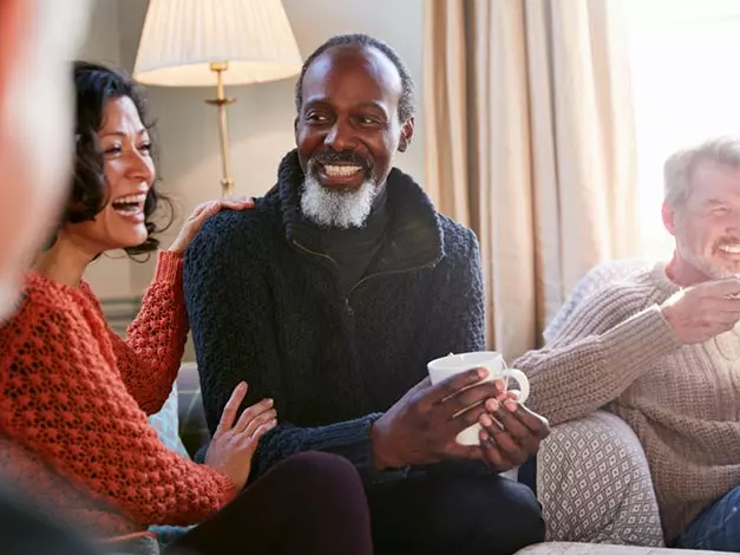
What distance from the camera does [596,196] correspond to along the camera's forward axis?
2.57 meters

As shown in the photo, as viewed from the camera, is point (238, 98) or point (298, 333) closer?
point (298, 333)

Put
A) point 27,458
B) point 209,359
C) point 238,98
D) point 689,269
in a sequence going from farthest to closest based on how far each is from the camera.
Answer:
point 238,98, point 689,269, point 209,359, point 27,458

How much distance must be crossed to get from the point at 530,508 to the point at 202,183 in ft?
6.22

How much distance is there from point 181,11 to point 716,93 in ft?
4.57

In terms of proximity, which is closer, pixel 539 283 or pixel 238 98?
pixel 539 283

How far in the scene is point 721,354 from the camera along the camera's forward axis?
1921 mm

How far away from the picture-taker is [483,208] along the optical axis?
269 centimetres

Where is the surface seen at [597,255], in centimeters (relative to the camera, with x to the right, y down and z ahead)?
(56, -5, 256)

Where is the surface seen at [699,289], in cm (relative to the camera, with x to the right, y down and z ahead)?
(57, 2, 180)

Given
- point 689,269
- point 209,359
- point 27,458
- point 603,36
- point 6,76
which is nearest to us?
point 6,76

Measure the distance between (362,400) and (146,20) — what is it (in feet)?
4.91

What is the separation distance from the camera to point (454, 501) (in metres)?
1.51

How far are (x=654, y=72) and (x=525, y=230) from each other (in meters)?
0.56

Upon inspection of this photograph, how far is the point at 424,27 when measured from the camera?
2742mm

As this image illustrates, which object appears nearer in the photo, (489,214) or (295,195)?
(295,195)

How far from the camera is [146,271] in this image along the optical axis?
10.6 feet

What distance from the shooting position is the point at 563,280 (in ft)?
8.58

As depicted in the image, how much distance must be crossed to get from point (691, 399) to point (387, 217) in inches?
25.5

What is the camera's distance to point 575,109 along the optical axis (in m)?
2.57

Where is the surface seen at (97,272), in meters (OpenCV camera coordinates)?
(-0.81, -0.02, 3.07)

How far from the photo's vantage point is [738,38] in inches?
105

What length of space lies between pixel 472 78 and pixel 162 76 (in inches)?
32.9
